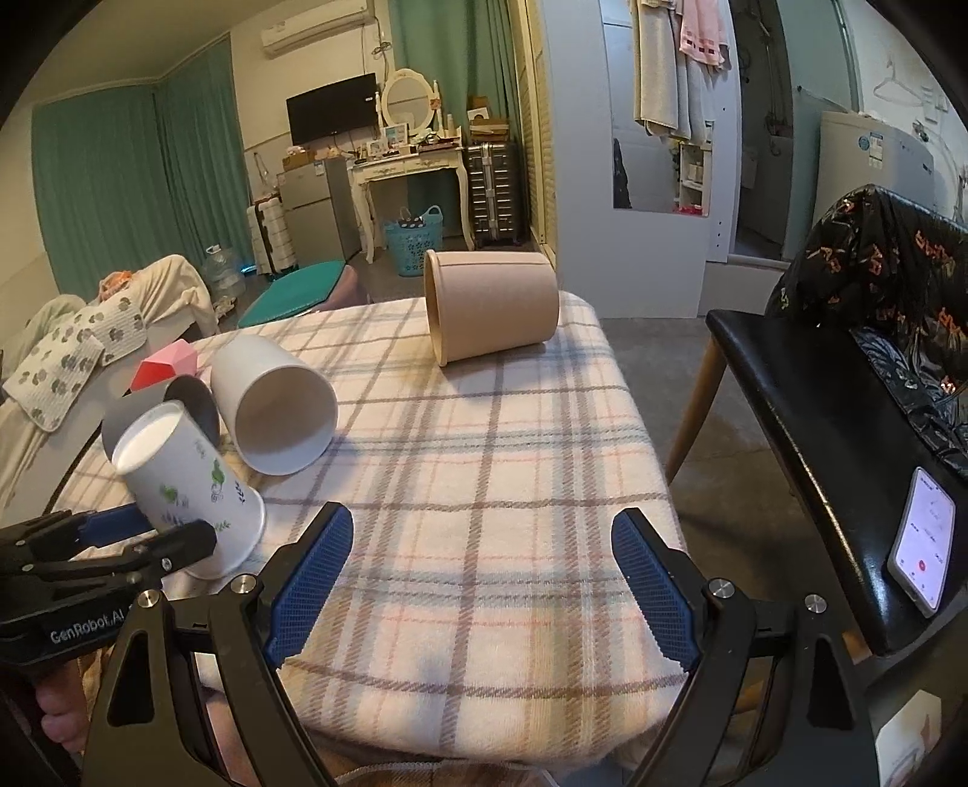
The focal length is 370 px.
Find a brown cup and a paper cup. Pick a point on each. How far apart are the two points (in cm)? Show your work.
Brown cup: pixel (489, 301), depth ~ 24.3 cm
Paper cup: pixel (176, 476), depth ~ 12.8 cm
Difference across the image ~ 17.9 cm
Depth difference = 24.3 - 12.8 = 11.5 cm
Distance = sqrt(difference across the image**2 + depth difference**2) = sqrt(17.9**2 + 11.5**2) = 21.3 cm
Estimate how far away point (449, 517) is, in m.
0.180
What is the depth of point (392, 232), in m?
1.827
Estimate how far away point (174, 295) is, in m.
1.165
